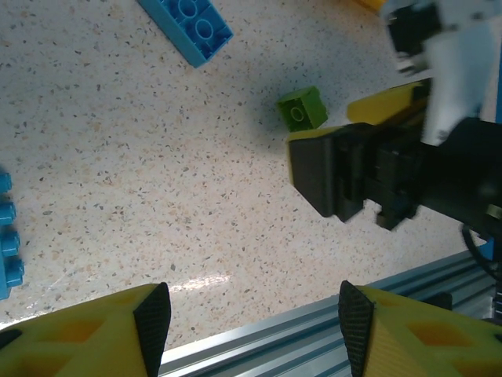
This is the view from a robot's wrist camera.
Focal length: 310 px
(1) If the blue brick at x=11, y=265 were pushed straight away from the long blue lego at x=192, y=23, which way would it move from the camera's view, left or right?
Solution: left
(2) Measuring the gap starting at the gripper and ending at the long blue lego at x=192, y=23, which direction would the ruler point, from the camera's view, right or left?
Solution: left
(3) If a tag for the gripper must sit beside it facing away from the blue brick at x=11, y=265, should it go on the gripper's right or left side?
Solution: right
